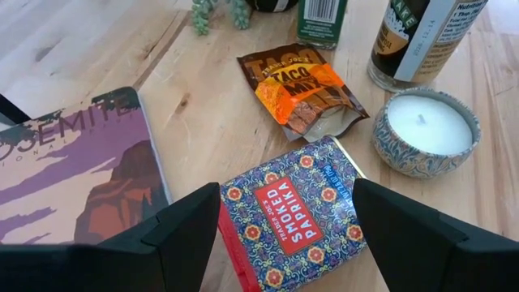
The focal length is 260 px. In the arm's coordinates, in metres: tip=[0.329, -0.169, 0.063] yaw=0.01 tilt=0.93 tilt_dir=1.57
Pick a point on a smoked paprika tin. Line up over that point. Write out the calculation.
Smoked paprika tin: at (296, 212)
Spot straight below the gripper: (281, 216)
Gap right in the picture ≈ 0.008 m
Gap up in the picture ≈ 0.002 m
Picture right, in the arm's axes = (cos(yaw), sin(yaw)) = (cos(0.01), sin(0.01)) = (1.000, 0.010)
Picture up, in the arm's axes = (-sin(yaw), cos(yaw)) = (-0.010, 1.000)
Move = gap right * picture right + gap up * picture up = 0.008 * (1.000, 0.010) + 0.002 * (-0.010, 1.000) = (0.008, 0.002) m
Target = tip + move = (0.329, -0.169) + (0.008, 0.002) = (0.337, -0.167) m
Distance to move = sqrt(0.008^2 + 0.002^2) = 0.008 m
Lined up before the move (within 0.02 m)? 0.008 < 0.02, so yes
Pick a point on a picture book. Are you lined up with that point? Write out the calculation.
Picture book: at (66, 178)
Spot straight below the gripper: (281, 216)
Gap right in the picture ≈ -0.153 m
Gap up in the picture ≈ 0.043 m
Picture right, in the arm's axes = (cos(yaw), sin(yaw)) = (cos(0.01), sin(0.01)) = (1.000, 0.010)
Picture up, in the arm's axes = (-sin(yaw), cos(yaw)) = (-0.010, 1.000)
Move = gap right * picture right + gap up * picture up = -0.153 * (1.000, 0.010) + 0.043 * (-0.010, 1.000) = (-0.153, 0.041) m
Target = tip + move = (0.329, -0.169) + (-0.153, 0.041) = (0.176, -0.128) m
Distance to move = sqrt((-0.153)^2 + 0.041^2) = 0.158 m
Lined up (within 0.02 m)? 0.158 >= 0.02, so no
